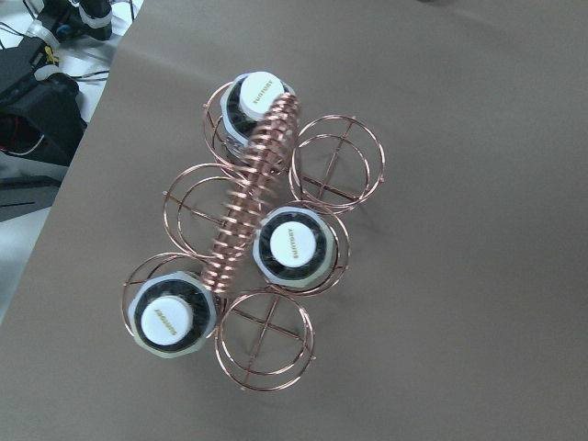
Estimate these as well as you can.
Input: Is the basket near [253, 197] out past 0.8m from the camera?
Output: no
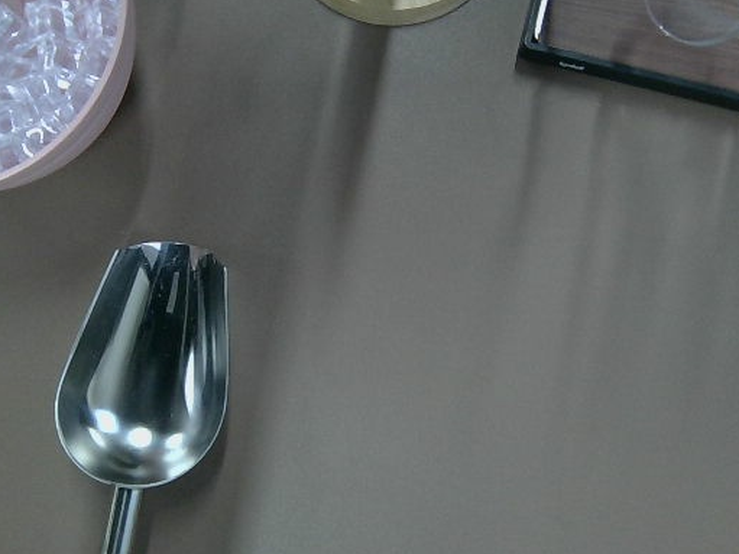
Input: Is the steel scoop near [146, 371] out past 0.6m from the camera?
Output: no
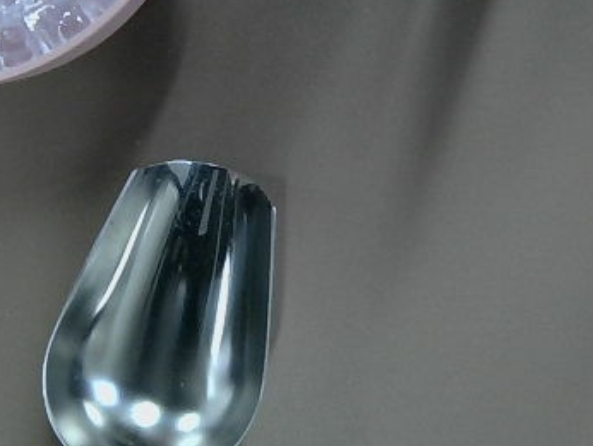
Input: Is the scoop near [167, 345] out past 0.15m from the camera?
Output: yes
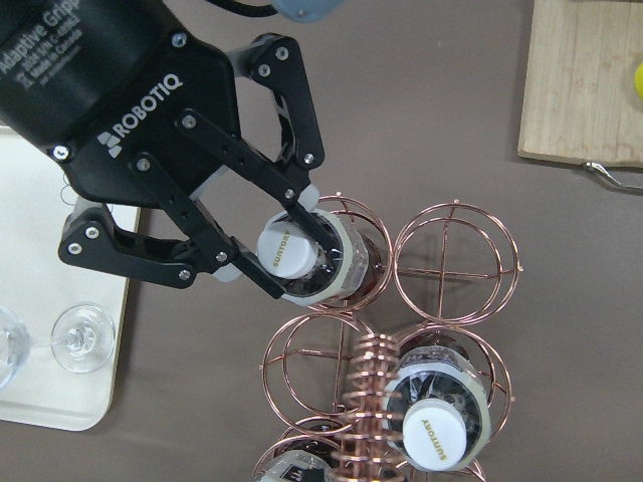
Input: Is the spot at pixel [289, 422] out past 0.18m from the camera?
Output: yes
